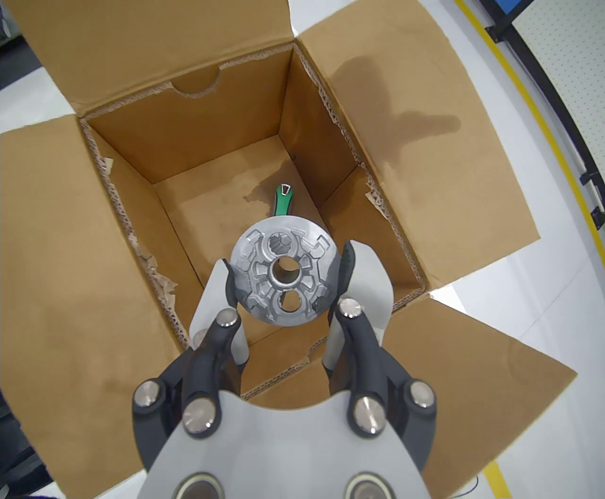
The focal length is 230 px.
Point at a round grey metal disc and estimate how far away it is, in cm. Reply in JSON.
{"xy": [297, 238], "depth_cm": 11.7}
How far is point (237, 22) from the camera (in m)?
0.201
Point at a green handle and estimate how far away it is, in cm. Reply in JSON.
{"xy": [284, 193], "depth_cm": 35.3}
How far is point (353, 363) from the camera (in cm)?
7.2
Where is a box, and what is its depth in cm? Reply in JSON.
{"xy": [123, 202], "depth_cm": 20.5}
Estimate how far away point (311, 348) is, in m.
0.238
